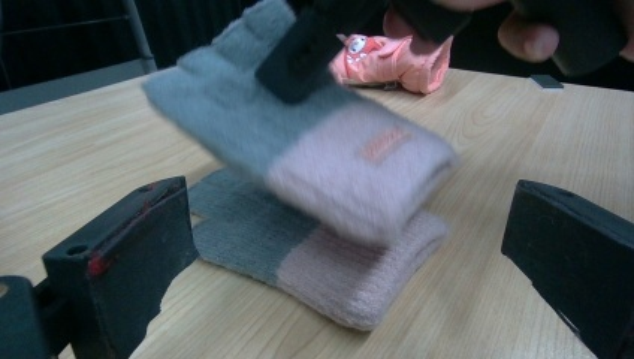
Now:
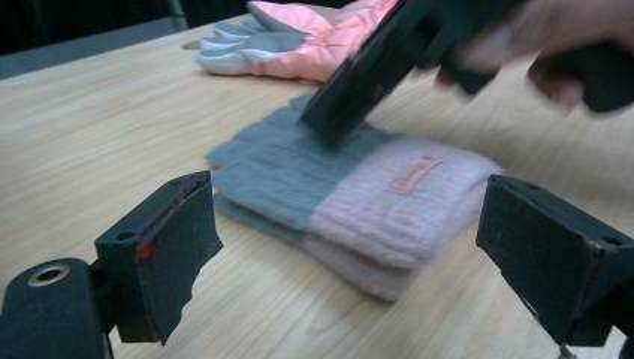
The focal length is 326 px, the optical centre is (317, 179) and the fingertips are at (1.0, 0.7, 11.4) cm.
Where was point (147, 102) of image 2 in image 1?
[111, 144]
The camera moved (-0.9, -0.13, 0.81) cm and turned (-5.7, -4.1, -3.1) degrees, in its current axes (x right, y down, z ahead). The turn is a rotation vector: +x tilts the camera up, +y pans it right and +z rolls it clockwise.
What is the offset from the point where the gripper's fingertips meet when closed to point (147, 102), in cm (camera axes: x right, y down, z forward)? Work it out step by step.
Match in image 1: (111, 144)
Lens distortion: small
With the camera's turn undone = (111, 144) rotated by (5.7, 4.1, 3.1) degrees = (142, 103)
Disparity in x = 142 − 147 = -5 px, too small to triangulate
Depth ≈ 30.6 cm
Right of the camera ≈ -16.1 cm
Down from the camera ≈ -7.3 cm
Offset = (right, down, depth) − fingertips = (-16.1, -7.3, 30.6) − (1.0, 0.7, 11.4) = (-17.1, -8.0, 19.2) cm
Between the fingers? no
